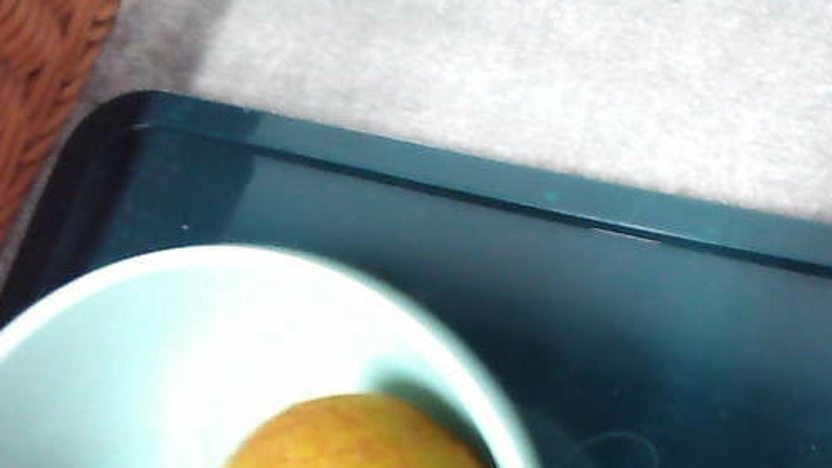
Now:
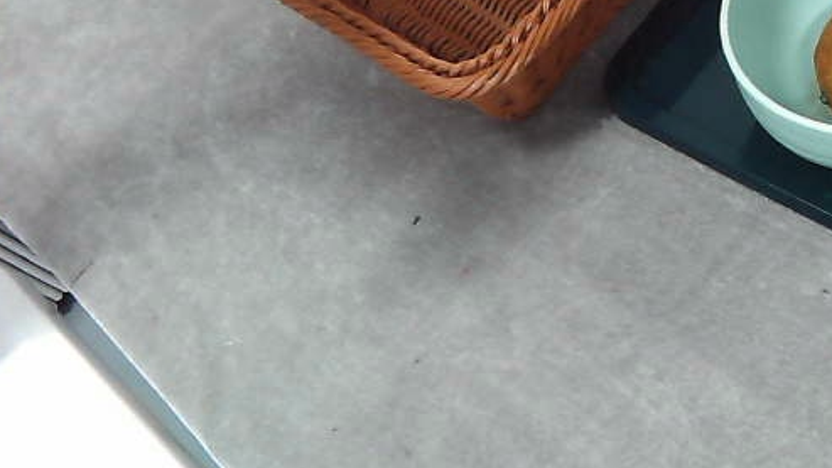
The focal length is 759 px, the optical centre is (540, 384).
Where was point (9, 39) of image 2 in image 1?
out of view
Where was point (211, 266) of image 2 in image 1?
out of view
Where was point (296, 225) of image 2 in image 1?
out of view
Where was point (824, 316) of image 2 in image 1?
out of view
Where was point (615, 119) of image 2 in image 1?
out of view
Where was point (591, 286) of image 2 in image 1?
out of view
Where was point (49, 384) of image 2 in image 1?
out of view
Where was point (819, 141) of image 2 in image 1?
out of view
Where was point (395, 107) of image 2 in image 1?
out of view
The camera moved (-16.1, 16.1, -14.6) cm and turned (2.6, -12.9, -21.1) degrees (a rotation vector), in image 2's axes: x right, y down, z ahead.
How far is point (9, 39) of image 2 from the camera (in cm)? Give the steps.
Match in image 1: out of view, so can't triangulate
Estimated depth ~ 55.0 cm
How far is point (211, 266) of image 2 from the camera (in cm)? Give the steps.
Match in image 1: out of view, so can't triangulate
Estimated depth ~ 41.1 cm
